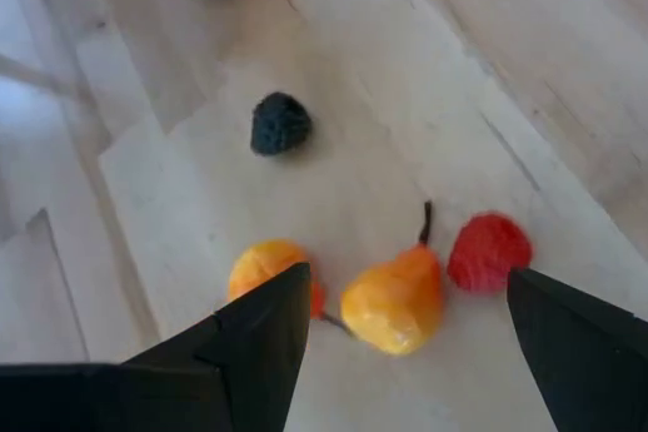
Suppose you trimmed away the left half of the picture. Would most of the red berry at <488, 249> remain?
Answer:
Yes
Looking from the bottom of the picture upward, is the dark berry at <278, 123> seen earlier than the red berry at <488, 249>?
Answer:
No
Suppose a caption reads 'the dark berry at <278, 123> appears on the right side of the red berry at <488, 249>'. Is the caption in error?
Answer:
Yes
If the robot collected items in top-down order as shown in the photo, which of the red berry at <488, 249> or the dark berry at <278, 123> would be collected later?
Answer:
The red berry
